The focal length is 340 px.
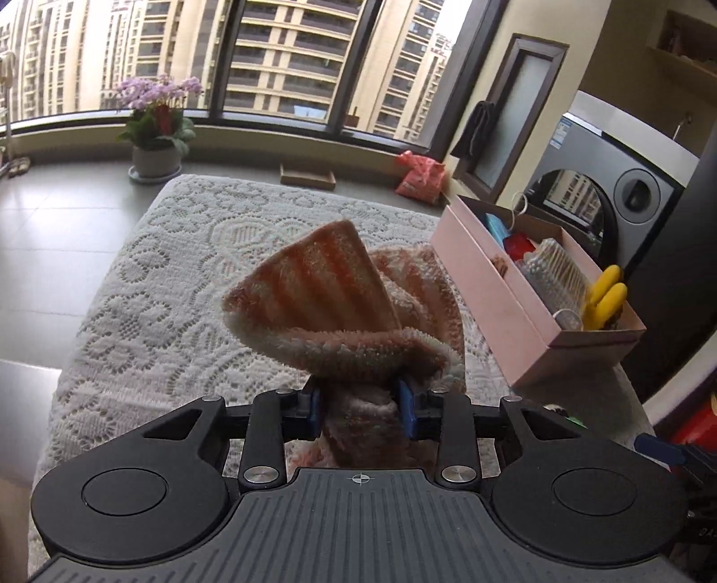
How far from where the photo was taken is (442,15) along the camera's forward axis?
134.4 centimetres

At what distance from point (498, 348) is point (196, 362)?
0.748 feet

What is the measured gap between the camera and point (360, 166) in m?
1.816

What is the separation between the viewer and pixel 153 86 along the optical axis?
41.17 inches

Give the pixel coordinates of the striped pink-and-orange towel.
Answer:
[323, 287]

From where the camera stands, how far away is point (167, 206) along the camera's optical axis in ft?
0.929

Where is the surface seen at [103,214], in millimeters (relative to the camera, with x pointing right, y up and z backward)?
(-1037, 327, -1037)

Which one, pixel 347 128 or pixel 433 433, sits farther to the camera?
pixel 347 128

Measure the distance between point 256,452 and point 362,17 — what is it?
74.47 inches

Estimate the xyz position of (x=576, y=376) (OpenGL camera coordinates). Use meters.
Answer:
(0.220, -0.082, -0.278)

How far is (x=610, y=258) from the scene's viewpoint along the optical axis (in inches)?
33.84

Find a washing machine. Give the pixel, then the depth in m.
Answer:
(628, 189), 0.781 m

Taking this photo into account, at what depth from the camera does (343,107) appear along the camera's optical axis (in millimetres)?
1637

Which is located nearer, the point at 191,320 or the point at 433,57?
the point at 191,320

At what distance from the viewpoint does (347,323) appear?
0.118 metres

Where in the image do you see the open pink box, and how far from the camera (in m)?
[502, 287], 0.262 m

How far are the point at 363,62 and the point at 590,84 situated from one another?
1.149 meters

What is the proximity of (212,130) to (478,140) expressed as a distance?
4.628 feet

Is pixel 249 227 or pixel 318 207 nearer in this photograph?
pixel 249 227

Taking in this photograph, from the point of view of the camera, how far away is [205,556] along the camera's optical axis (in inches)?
1.43
